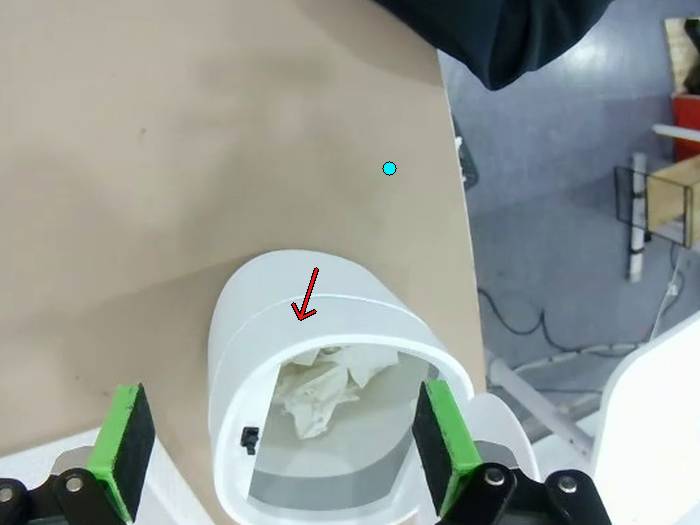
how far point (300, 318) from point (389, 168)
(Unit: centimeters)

I get 14.8 centimetres.

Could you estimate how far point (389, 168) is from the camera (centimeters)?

Close to 32.2 centimetres.

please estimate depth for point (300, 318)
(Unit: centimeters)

Roughly 21.5 centimetres.

